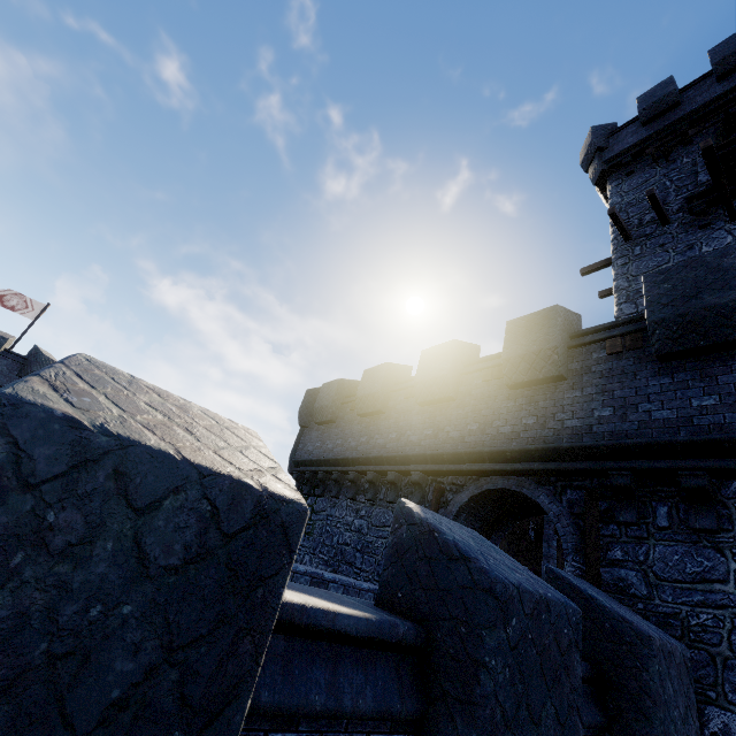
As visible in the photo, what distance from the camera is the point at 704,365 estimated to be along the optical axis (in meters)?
6.23

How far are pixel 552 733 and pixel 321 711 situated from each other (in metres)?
1.84

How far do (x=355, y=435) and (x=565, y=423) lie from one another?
24.1ft

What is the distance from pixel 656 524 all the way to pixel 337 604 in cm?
608

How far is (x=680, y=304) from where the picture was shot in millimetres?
6500

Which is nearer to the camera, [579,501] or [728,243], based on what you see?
[579,501]

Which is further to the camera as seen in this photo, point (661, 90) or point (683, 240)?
point (661, 90)

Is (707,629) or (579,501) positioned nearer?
(707,629)

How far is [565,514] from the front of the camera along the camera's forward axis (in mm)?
7086

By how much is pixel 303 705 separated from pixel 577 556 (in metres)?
6.30

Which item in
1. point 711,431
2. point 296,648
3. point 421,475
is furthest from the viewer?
point 421,475

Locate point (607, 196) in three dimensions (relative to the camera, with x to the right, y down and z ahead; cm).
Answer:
(1159, -831, 1778)

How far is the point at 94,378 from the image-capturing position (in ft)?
6.52

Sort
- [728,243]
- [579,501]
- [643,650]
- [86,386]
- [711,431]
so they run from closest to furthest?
[86,386]
[643,650]
[711,431]
[579,501]
[728,243]

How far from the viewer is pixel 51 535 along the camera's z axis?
4.14 ft

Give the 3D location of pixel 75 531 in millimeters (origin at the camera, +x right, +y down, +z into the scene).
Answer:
(-1035, 579, 1301)

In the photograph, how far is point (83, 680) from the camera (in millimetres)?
1233

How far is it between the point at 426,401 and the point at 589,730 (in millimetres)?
7572

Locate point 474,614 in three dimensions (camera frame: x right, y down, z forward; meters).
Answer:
(0.77, 1.78, 2.65)

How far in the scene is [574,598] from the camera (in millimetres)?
4773

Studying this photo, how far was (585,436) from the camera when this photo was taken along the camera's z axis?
712 cm

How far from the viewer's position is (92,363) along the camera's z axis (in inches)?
89.0

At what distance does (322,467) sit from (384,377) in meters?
4.33
